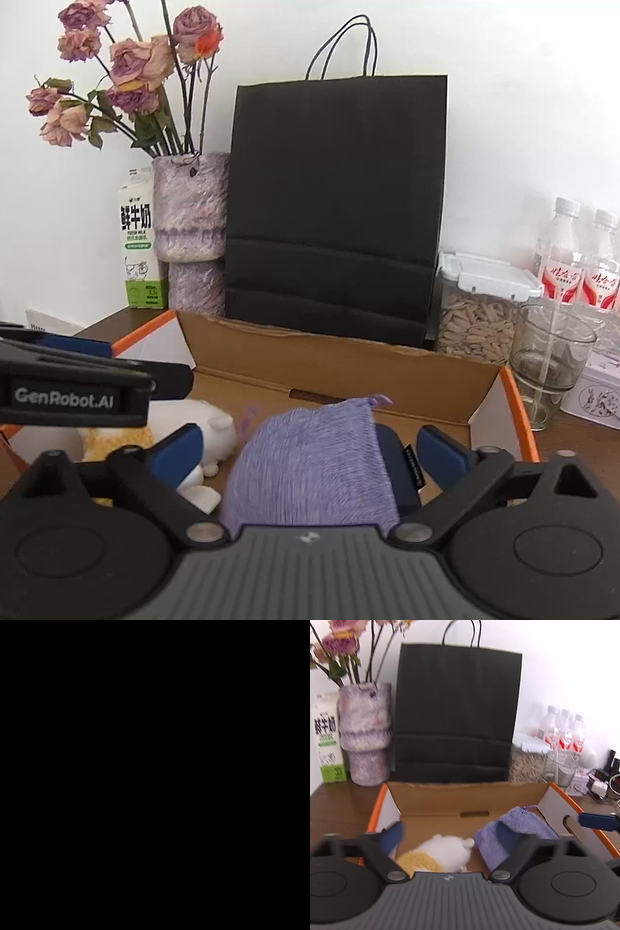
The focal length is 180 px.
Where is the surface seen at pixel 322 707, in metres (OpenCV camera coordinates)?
(-0.324, -0.163, 0.294)

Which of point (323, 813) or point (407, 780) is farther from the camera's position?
point (407, 780)

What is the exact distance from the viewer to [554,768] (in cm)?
41.6

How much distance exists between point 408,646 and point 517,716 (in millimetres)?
341

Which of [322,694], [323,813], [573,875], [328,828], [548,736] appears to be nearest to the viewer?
[573,875]

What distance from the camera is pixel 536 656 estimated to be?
39.9 centimetres

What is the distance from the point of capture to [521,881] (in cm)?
5.5

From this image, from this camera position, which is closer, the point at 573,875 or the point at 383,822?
the point at 573,875

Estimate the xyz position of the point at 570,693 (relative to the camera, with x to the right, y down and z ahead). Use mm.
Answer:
(347, -263, 459)

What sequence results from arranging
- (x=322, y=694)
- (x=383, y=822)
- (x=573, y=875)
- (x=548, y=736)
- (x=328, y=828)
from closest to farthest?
(x=573, y=875) < (x=383, y=822) < (x=328, y=828) < (x=322, y=694) < (x=548, y=736)

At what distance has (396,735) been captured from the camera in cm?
34.6

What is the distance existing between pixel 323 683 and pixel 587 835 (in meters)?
0.713

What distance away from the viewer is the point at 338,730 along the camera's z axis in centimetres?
33.3

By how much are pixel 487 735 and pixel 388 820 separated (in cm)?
25.8

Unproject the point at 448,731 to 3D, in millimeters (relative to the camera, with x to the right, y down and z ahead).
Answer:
(-34, -91, 361)

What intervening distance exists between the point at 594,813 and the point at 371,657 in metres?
0.432

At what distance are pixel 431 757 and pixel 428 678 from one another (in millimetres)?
169

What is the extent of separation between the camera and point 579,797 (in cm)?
44.7

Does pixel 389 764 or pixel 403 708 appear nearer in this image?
pixel 403 708

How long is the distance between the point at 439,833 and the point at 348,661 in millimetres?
368

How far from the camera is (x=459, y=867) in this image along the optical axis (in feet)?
0.652

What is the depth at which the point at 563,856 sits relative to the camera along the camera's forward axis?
0.067 metres

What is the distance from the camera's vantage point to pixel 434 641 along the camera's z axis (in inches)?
13.77
